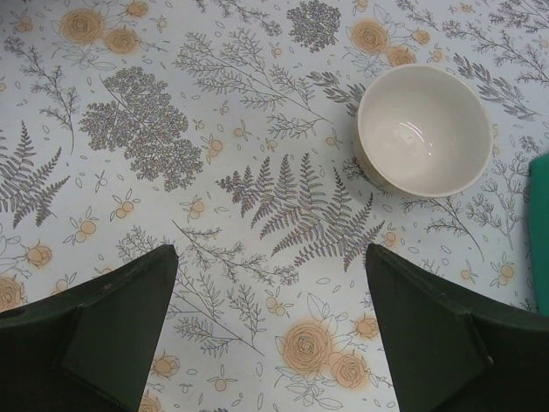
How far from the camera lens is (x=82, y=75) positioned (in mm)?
318

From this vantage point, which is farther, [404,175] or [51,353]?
[404,175]

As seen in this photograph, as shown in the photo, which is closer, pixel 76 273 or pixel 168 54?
pixel 76 273

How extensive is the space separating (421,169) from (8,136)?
1.238 feet

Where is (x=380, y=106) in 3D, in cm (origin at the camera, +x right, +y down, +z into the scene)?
(9.9, -9.3, 32.1)

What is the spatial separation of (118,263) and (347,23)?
12.84 inches

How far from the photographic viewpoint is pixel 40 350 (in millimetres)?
63

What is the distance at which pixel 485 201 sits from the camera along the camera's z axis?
0.331 meters

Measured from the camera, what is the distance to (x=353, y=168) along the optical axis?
0.325 metres

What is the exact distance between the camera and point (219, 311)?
0.939 ft

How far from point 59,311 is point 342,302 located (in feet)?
0.833

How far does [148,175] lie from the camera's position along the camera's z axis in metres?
0.304

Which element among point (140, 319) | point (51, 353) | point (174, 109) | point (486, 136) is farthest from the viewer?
point (174, 109)

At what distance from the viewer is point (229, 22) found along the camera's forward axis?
1.133 ft

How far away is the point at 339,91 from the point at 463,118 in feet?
0.377

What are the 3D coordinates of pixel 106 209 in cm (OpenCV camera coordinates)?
(-14.5, 0.3, 29.5)

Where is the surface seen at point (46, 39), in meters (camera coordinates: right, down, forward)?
(-0.216, -0.158, 0.322)

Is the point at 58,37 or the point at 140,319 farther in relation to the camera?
the point at 58,37

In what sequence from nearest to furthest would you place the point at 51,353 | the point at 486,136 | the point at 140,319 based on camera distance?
the point at 51,353 < the point at 140,319 < the point at 486,136

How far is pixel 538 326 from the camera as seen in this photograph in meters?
0.061

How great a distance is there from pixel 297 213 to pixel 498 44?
29.6 cm

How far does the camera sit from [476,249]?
320mm

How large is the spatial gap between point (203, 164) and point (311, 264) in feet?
0.431
